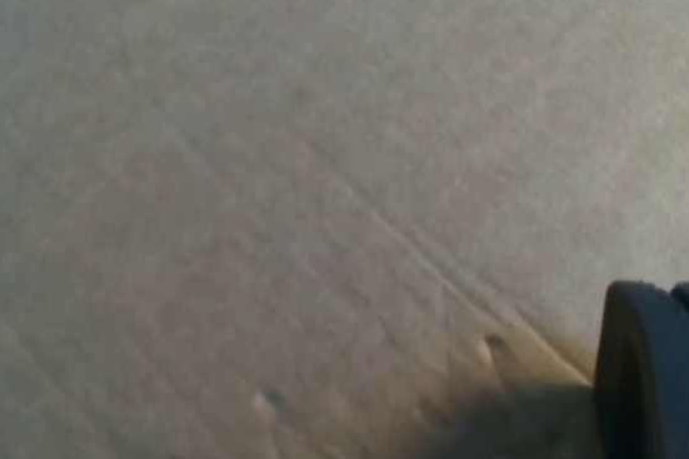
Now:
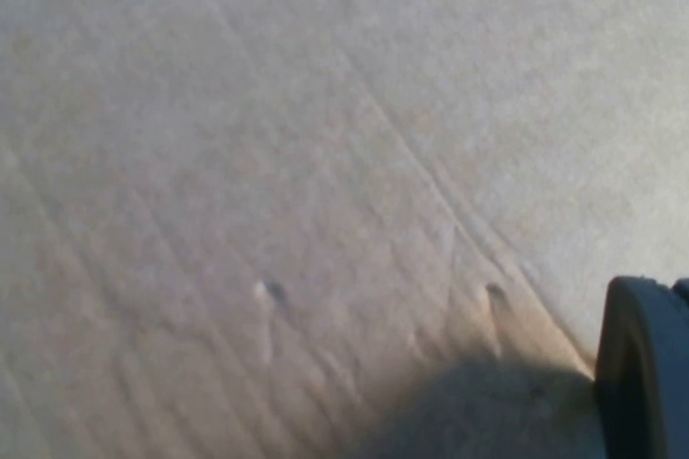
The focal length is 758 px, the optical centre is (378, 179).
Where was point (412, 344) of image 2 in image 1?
[417, 418]
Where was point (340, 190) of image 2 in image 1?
[322, 281]
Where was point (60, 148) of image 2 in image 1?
[51, 312]
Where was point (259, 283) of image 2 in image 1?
[257, 394]
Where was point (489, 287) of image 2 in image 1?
[488, 338]
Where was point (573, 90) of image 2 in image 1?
[543, 113]
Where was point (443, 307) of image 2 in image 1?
[443, 371]
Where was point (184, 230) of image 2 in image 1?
[177, 361]
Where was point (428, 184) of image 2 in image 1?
[408, 250]
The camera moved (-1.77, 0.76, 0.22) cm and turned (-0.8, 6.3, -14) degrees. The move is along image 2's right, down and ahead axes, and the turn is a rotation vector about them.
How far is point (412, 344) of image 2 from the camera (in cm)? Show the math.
Same point in image 1: (417, 418)
Lens distortion: small
Without the rotation = (417, 418) rotated by (0.8, -6.3, 14) degrees = (277, 400)
Parallax in x = 277 - 412 = -135 px
Pixels from centre = 277 - 378 = -101 px
Depth = (focal length × move right - pixels from centre × move ahead) / parallax = (758 × (-1.77) - (-101) × 0.22) / (-135) = (-1341.66 - (-22.22)) / (-135) = -1319.44 / (-135) = 9.8 cm
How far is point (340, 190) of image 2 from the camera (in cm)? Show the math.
Same point in image 1: (322, 281)
Lens distortion: small
Without the rotation = (322, 281) rotated by (0.8, -6.3, 14) degrees = (216, 245)
Parallax in x = 216 - 340 = -124 px
Pixels from centre = 216 - 378 = -162 px
Depth = (focal length × move right - pixels from centre × move ahead) / parallax = (758 × (-1.77) - (-162) × 0.22) / (-124) = (-1341.66 - (-35.64)) / (-124) = -1306.02 / (-124) = 10.5 cm
